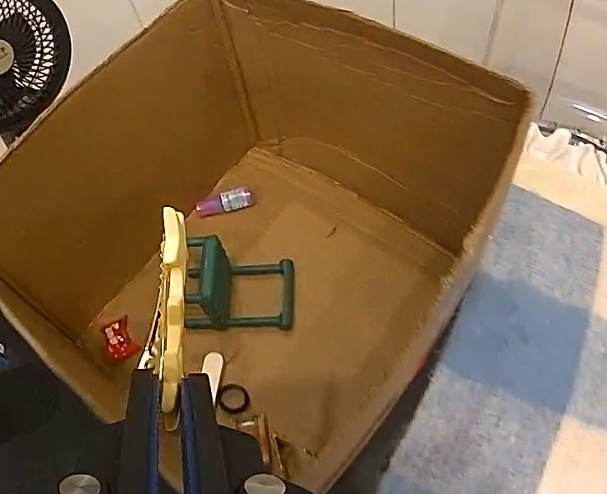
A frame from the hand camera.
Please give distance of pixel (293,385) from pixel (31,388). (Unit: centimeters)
about 31.2 cm

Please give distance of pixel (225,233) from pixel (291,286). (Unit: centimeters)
about 9.1 cm

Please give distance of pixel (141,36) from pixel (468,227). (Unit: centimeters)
about 30.5 cm

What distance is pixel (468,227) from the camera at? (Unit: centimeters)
about 42.9 cm

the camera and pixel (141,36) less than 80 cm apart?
yes

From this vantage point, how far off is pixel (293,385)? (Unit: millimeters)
about 411 mm

